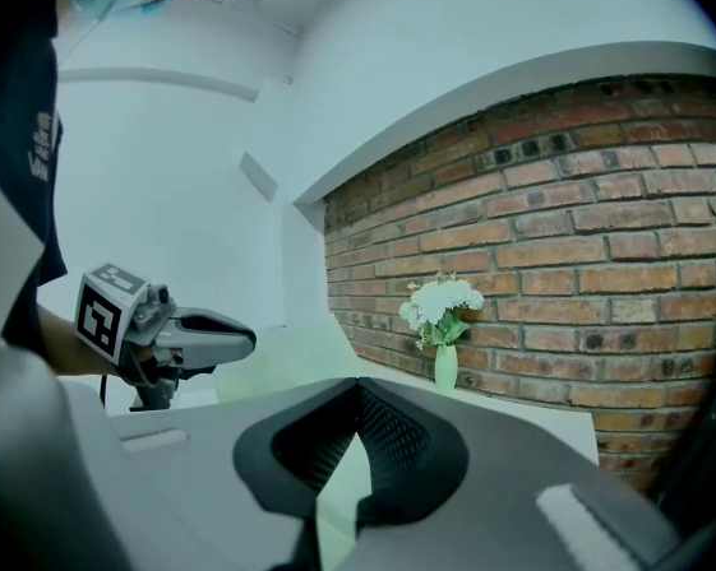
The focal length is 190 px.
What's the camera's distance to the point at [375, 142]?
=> 0.454 m
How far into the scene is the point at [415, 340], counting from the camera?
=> 0.544 m
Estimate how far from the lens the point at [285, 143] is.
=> 0.765 m
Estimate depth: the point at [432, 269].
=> 0.500 m
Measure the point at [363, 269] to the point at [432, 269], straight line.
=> 0.271 m
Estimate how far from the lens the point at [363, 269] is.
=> 0.701 m
